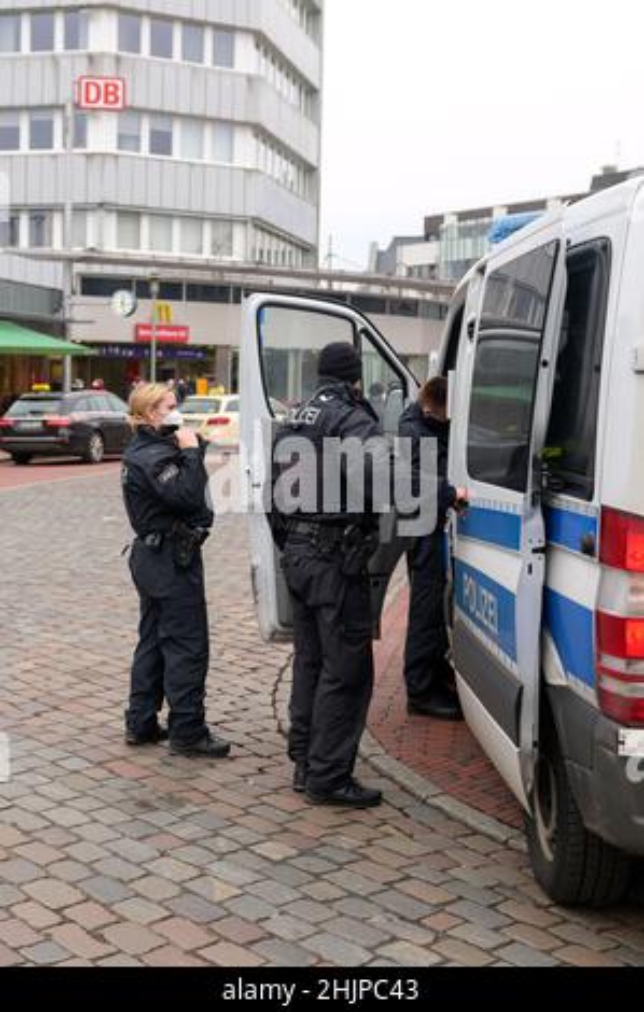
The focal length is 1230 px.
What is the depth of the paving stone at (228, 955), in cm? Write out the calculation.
Endpoints: (199, 954), (264, 959)
Real size ≈ 19.8 cm
Apparent size = √((264 - 199)² + (959 - 954)²) = 65 px
Distance from the camera = focal length · real size / apparent size = 1230 · 19.8 / 65 = 374.7 cm
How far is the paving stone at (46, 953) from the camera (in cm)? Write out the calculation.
Endpoints: (21, 955), (68, 952)
Real size ≈ 14.4 cm
Apparent size = √((68 - 21)² + (955 - 952)²) = 47 px
Distance from the camera = focal length · real size / apparent size = 1230 · 14.4 / 47 = 376.9 cm
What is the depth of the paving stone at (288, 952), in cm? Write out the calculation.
Endpoints: (260, 945), (315, 960)
Real size ≈ 17.7 cm
Apparent size = √((315 - 260)² + (960 - 945)²) = 57 px
Distance from the camera = focal length · real size / apparent size = 1230 · 17.7 / 57 = 381.9 cm
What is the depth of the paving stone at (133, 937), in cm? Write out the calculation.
Endpoints: (108, 926), (162, 947)
Real size ≈ 18.3 cm
Apparent size = √((162 - 108)² + (947 - 926)²) = 58 px
Distance from the camera = focal length · real size / apparent size = 1230 · 18.3 / 58 = 388.1 cm
